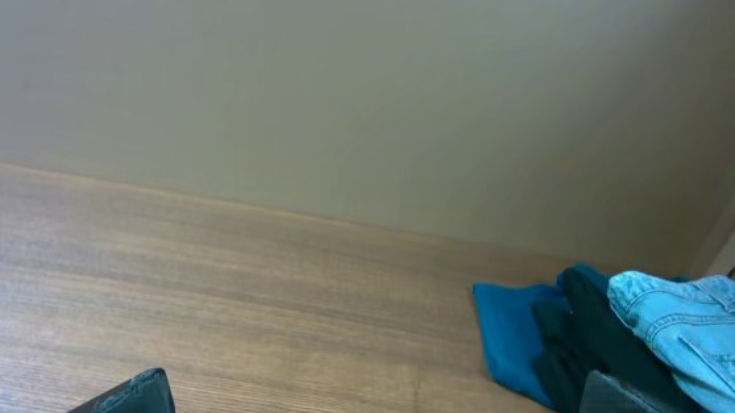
How far must you still advance to be level with the denim at pixel 731,343?
24.4 centimetres or so.
Please estimate how far the blue cloth at pixel 513,342 lies ahead of the gripper tips along its pointing axis.
27.0 centimetres or so.
How far to the side of the end effector does the denim at pixel 731,343 lie?
Roughly 31.7 centimetres right.
How far apart sideways are the gripper tips and the blue cloth at pixel 513,342, and in what direction?
Best guess: 12.3 centimetres right.
